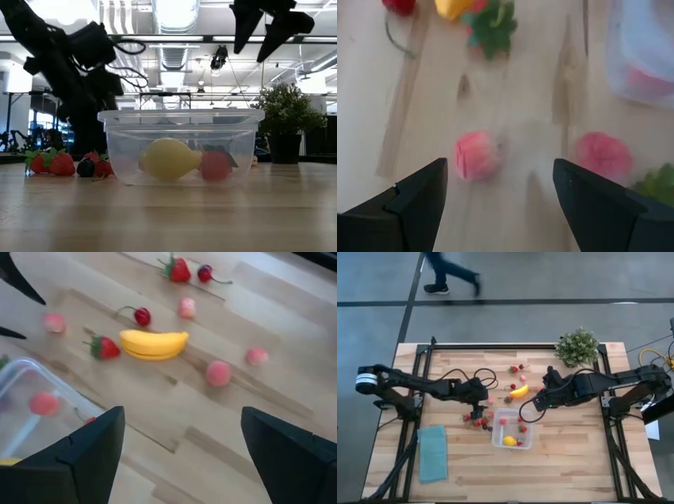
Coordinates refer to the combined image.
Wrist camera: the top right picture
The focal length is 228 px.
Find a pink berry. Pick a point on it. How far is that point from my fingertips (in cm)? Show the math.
Where the fingertips would meet: at (501, 168), depth ≈ 11.0 cm
Pink berry: at (478, 155), depth ≈ 12.1 cm
Ahead = object depth - fingertip depth = 12.1 - 11.0 = 1.1 cm
Right of the fingertips ≈ -1.1 cm
Down from the fingertips ≈ -0.5 cm
Total distance = sqrt(ahead^2 + right^2 + down^2) = sqrt(1.1^2 + (-1.1)^2 + (-0.5)^2) = 1.6 cm
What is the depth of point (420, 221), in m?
0.071
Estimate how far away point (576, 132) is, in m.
0.146
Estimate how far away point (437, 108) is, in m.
0.156
